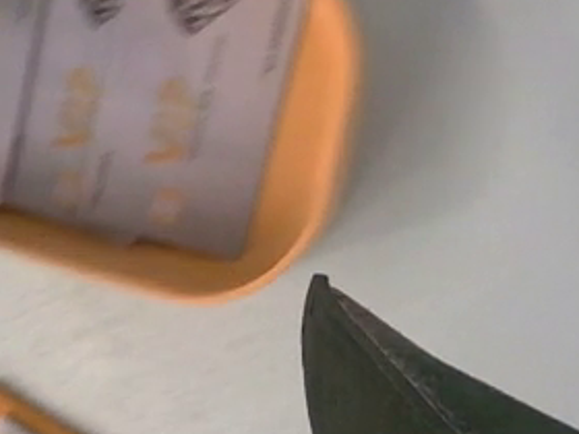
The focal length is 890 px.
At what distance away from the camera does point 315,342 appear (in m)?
0.14

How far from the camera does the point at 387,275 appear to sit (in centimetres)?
27.3

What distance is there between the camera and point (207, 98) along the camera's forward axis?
0.27 metres

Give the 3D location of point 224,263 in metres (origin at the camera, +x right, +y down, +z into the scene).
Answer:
(-0.021, 0.014, 0.272)

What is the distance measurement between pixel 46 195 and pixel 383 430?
202mm

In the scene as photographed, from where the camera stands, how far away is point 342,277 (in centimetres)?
27.6

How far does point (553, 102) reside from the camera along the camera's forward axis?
25.9cm

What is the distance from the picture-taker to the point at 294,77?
26.8 cm

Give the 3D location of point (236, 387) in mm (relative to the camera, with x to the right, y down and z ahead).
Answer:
(-18, 54, 287)

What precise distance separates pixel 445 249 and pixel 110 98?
11.0cm

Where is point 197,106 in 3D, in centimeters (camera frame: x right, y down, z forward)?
(-2.9, -3.4, 27.0)

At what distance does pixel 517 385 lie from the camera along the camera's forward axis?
0.878 ft

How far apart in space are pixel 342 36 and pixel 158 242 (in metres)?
0.08

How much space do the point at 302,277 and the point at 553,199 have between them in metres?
0.07

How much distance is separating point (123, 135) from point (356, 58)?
74 millimetres

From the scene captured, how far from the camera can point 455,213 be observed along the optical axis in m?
0.27

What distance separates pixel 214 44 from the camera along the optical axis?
26.8 centimetres

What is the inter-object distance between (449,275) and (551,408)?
4.6 centimetres
